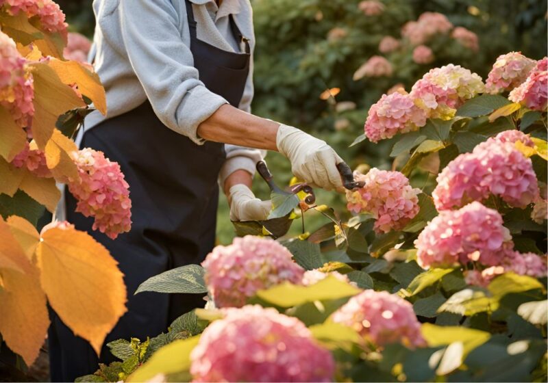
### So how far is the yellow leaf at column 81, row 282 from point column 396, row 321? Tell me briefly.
roughly 0.45 m

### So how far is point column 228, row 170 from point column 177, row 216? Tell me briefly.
roughly 0.26 m

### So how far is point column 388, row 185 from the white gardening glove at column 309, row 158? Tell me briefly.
roughly 0.28 m

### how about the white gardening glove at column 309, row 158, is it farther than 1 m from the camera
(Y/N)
Y

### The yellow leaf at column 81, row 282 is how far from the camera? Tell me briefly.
It's about 1.65 m away.

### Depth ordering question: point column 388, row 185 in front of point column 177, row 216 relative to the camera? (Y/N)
Y

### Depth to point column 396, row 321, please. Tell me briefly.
It's 1.53 m away.

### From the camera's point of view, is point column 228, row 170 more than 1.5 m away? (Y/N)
Y

